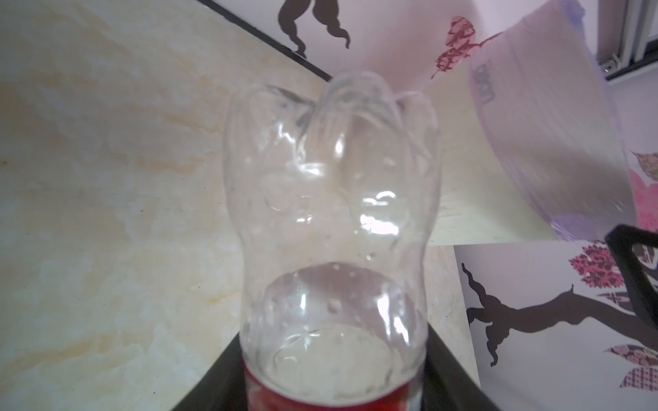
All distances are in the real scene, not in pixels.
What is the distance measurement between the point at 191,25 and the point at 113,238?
0.805 feet

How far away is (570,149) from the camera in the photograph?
0.200 m

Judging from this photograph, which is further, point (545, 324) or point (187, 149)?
point (545, 324)

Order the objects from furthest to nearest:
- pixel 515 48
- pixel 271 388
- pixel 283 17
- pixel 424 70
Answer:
pixel 424 70
pixel 283 17
pixel 515 48
pixel 271 388

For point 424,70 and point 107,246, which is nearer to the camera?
point 107,246

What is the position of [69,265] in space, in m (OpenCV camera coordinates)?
(-0.196, 0.048, 0.171)

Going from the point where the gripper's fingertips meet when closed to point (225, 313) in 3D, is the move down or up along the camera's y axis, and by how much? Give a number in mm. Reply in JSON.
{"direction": "down", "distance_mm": 61}

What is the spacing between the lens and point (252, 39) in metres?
0.340

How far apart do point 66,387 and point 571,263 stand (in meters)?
0.845

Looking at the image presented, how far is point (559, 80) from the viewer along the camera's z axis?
0.191 metres

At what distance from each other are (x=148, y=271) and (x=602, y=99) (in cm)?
39.5

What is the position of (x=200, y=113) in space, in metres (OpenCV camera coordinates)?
(-0.150, -0.090, 0.262)

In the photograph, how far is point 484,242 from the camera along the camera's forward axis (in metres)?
0.308

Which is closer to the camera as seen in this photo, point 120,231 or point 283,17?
point 120,231

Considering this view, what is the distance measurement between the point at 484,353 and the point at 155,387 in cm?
78.9

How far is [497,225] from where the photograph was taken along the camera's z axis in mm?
275

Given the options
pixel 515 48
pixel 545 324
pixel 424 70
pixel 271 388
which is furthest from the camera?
pixel 545 324

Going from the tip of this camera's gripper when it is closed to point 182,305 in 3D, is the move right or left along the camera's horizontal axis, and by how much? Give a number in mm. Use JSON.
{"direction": "left", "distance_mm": 138}

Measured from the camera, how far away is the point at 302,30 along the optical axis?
39.3cm

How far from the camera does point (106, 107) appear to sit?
0.206 metres

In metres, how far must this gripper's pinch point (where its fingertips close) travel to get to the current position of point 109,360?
0.197

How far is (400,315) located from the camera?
0.063 m

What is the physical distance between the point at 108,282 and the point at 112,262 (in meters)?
0.014

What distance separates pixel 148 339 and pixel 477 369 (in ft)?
2.679

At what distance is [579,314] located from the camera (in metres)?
0.525

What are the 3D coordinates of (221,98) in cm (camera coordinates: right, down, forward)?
(-13.6, -11.4, 28.4)

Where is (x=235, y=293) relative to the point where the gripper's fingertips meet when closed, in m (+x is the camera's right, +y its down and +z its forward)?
(-0.102, 0.046, 0.150)
